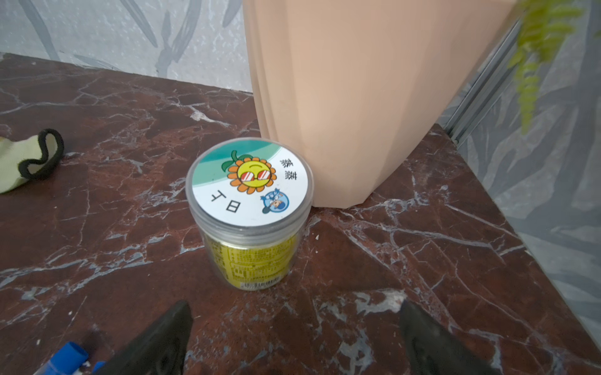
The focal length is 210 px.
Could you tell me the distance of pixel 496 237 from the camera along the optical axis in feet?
0.817

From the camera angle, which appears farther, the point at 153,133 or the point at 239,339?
the point at 153,133

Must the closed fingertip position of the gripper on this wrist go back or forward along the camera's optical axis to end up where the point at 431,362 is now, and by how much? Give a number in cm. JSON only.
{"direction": "back", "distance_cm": 1.9}

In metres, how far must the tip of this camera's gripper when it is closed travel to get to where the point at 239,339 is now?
0.089

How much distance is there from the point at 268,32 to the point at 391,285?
0.702 ft

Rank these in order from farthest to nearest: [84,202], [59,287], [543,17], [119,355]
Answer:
[84,202] → [59,287] → [543,17] → [119,355]

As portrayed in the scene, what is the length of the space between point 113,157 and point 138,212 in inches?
3.73

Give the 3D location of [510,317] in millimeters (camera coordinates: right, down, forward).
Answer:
(196, 109, 190)

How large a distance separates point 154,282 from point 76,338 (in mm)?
51

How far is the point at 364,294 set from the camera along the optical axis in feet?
0.614

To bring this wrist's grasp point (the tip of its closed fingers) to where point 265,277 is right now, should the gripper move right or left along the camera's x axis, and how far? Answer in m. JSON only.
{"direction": "left", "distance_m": 0.022}

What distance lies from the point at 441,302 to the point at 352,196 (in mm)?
118

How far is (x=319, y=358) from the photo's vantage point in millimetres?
154

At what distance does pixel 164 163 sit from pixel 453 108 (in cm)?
51.9

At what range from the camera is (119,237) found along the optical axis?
0.192m

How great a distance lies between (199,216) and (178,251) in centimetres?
9.4

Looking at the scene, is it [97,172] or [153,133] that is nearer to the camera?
[97,172]

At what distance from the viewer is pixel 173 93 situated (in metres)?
0.366

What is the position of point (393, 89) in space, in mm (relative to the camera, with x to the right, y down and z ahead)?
(61, -57, 130)

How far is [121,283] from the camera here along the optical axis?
169 mm

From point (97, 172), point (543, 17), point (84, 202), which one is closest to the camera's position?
point (543, 17)

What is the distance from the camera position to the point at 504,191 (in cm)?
34.8

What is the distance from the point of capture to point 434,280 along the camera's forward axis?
20.4 cm

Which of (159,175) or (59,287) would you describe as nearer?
(59,287)

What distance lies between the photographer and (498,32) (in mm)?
118

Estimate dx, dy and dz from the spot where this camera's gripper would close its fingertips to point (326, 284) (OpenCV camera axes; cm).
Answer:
(2.9, 2.9, 9.4)

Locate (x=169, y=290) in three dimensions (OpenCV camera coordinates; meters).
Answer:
(-0.100, 0.077, 0.170)
